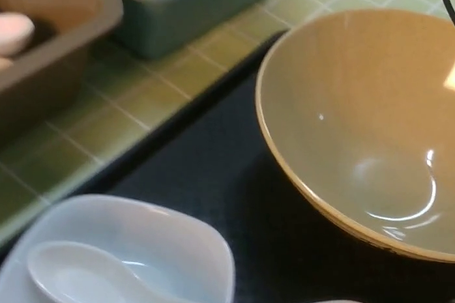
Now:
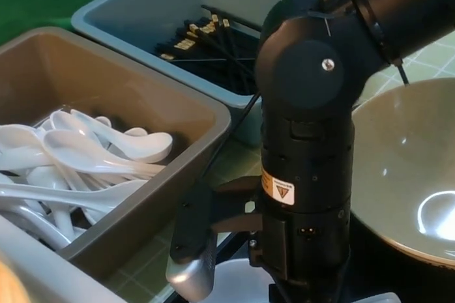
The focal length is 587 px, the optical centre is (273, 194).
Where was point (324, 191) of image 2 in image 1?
moved
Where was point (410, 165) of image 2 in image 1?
[347, 114]
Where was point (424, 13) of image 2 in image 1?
moved
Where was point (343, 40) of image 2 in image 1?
moved
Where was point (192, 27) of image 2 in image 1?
out of view
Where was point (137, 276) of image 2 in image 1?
out of view
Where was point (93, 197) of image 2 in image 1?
out of view
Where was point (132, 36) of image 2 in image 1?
out of view
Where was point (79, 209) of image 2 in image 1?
out of view
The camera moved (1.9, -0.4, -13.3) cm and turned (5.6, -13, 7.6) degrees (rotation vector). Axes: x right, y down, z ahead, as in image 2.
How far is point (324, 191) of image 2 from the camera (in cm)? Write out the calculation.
Same point in image 1: it moved, so can't triangulate
Depth ~ 35.5 cm
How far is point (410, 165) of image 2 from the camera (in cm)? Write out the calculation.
Same point in image 1: (347, 114)
Lens distortion: small
Without the rotation = (347, 114) rotated by (-5.6, 13, -7.6) degrees = (479, 151)
Disparity in x = 479 - 410 = 69 px
Pixels from centre = 479 - 273 = 206 px
Depth = (focal length * move right - pixels from centre * move ahead) / disparity = (587 * 1.9 - 206 * (-13.3)) / 69 = (1115.3 - (-2739.8)) / 69 = 3855.1 / 69 = 55.9 cm
